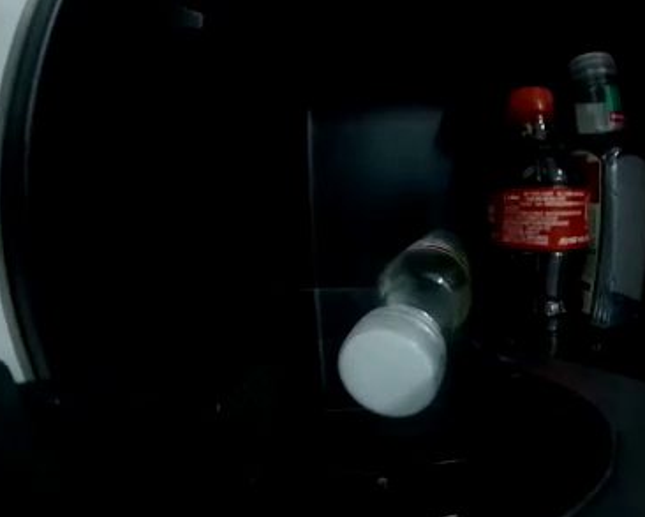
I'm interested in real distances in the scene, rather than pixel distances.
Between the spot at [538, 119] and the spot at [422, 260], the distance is 11 cm.
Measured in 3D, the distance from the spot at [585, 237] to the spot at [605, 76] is 13 cm.
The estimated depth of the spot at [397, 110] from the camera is 30 cm.
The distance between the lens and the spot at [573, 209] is 9 cm.
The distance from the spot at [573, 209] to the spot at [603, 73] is 13 cm.
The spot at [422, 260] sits 15 cm from the camera.
